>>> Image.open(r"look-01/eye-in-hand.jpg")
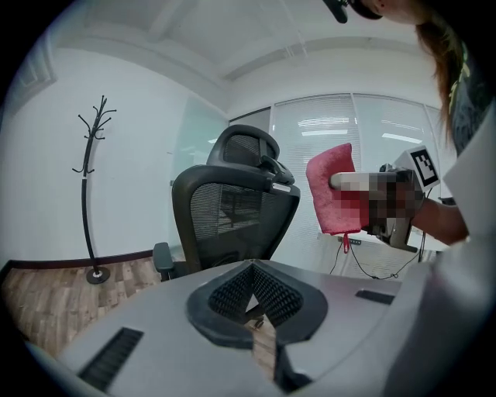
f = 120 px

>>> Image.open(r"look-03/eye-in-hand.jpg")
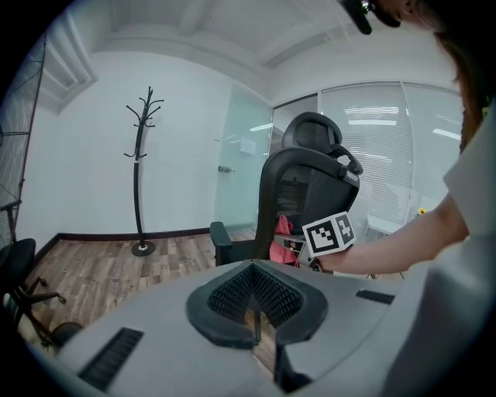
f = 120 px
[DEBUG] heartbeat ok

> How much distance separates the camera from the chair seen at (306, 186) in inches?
about 11.6 inches
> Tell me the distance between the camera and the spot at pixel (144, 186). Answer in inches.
about 43.8 inches
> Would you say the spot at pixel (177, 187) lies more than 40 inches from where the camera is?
yes
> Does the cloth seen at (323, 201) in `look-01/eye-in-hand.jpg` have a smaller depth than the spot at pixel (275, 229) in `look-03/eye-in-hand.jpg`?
yes
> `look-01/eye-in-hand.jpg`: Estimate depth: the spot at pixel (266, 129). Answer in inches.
about 64.4 inches
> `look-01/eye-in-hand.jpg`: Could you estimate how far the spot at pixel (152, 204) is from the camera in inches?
about 47.8 inches
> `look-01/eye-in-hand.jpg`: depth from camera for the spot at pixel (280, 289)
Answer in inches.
about 2.7 inches
